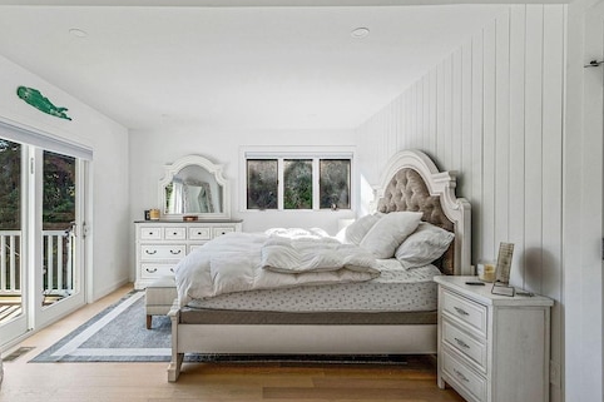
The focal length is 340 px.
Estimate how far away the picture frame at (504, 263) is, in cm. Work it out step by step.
Edges: (507, 242), (501, 283)
True size ≈ 21.9 cm
Apparent size = √((507 − 501)² + (283 − 242)²) = 41 px
Depth = focal length × true size / apparent size = 340 × 21.9 / 41 = 181.6 cm
